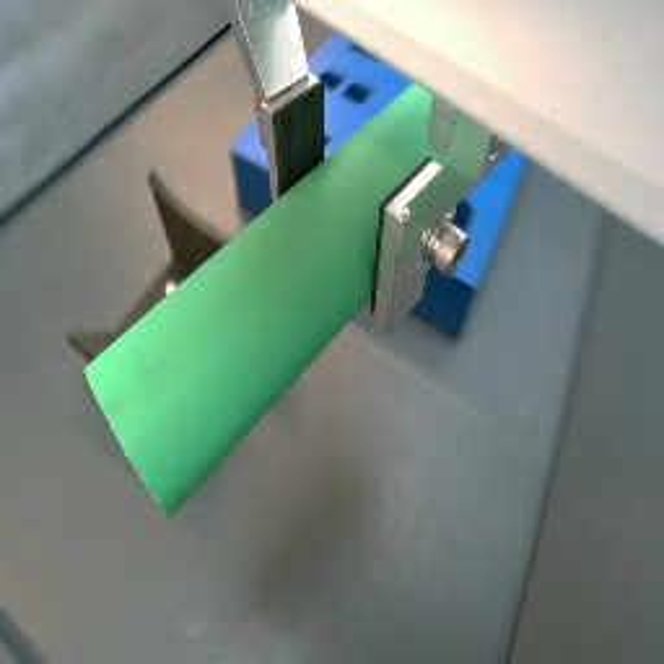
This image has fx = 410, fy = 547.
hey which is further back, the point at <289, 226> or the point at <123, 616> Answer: The point at <123, 616>
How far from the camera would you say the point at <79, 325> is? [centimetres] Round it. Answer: 34 centimetres
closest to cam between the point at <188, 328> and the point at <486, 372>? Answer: The point at <188, 328>
